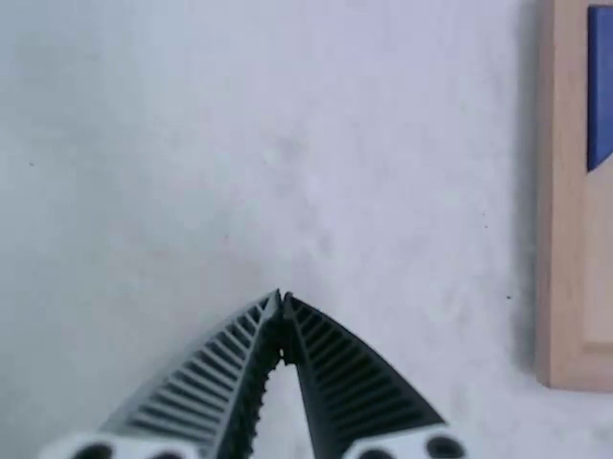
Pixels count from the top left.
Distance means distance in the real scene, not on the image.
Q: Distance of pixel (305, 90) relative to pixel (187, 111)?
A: approximately 38 mm
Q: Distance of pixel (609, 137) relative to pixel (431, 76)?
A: approximately 55 mm
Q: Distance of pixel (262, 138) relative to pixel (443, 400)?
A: approximately 103 mm
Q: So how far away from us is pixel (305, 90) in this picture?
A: approximately 139 mm
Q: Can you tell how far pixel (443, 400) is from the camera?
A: approximately 142 mm
